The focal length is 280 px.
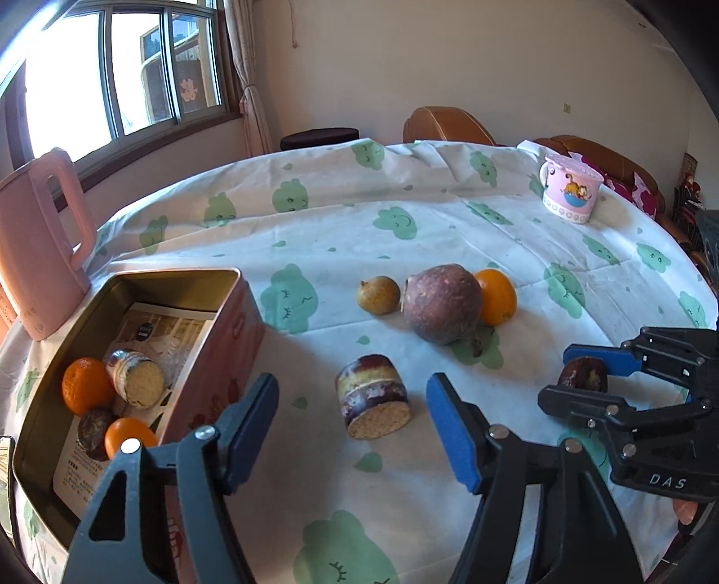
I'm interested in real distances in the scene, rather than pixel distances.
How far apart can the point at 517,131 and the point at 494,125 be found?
0.25 metres

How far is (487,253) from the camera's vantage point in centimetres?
23.2

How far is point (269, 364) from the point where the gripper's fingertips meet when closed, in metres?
0.06

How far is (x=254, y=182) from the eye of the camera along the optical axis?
30.2 centimetres

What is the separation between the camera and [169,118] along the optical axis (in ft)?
3.52

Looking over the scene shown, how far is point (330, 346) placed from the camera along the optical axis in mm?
169

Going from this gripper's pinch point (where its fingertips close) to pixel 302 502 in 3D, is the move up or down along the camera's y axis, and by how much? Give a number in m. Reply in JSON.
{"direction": "down", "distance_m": 0.055}

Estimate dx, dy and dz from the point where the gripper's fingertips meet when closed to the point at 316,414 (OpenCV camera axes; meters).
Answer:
(-0.018, 0.022, 0.006)

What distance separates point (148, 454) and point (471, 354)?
171mm

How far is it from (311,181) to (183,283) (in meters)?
0.21

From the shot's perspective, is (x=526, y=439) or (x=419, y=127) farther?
(x=419, y=127)

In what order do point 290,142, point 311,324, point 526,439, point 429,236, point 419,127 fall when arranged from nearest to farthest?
point 526,439
point 311,324
point 429,236
point 419,127
point 290,142

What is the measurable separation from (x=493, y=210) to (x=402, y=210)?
122mm

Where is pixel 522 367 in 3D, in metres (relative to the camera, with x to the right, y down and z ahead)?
(0.107, 0.038, 0.146)

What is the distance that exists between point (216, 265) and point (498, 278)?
23.4 centimetres

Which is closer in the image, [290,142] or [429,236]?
[429,236]

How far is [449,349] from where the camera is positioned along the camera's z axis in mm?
161

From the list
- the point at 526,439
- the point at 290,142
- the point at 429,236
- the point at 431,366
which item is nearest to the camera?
the point at 526,439

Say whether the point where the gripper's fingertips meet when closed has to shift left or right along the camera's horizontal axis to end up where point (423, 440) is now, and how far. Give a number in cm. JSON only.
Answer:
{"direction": "right", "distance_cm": 3.6}

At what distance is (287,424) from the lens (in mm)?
133

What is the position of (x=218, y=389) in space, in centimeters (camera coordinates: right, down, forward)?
(-6.7, 4.1, 12.2)

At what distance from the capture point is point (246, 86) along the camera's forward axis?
148.4 cm

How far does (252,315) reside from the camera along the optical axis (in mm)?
161

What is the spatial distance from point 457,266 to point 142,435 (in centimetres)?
19.8

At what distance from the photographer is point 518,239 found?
0.24 metres

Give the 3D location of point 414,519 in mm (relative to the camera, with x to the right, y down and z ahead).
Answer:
(28, 95, 93)

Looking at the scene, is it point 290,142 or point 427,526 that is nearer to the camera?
point 427,526
